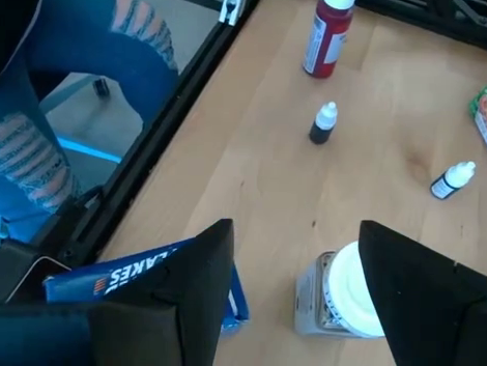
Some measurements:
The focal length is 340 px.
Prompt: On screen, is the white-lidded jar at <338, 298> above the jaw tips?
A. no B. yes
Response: A

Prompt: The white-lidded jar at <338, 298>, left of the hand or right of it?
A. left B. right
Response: B

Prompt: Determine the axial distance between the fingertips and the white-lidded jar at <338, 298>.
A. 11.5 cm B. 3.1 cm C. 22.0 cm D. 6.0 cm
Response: B

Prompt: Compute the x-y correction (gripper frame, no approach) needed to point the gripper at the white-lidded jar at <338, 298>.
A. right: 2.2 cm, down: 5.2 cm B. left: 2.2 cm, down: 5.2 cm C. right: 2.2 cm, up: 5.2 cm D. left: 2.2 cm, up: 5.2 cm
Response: A

